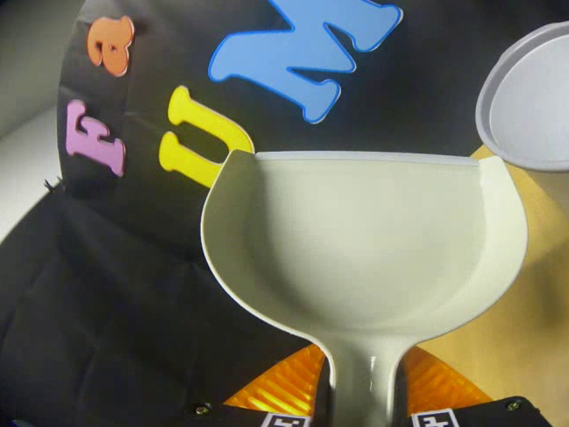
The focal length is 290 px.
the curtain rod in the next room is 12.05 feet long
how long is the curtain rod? 12.05 feet
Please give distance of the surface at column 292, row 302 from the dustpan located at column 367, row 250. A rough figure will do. It's about 5 cm.
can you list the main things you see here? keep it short dustpan, foam-like letters, round grey pan or lid, black cloth, gripper
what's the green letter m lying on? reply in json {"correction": "the letter m is blue, not green", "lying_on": "black cloth"}
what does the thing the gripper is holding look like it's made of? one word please plastic
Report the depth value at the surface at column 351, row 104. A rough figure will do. Maybe 49 cm.
